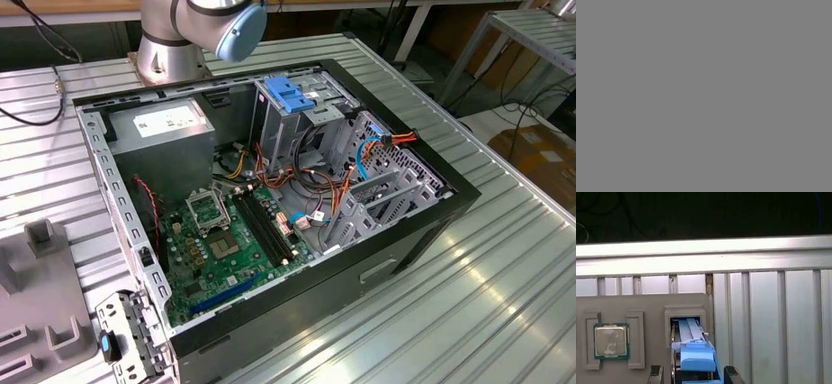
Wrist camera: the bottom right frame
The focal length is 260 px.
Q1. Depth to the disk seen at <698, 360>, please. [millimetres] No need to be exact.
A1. Approximately 129 millimetres.

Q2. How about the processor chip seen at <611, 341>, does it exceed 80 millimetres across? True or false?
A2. False.

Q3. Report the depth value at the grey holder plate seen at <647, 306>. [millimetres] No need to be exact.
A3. Approximately 274 millimetres.

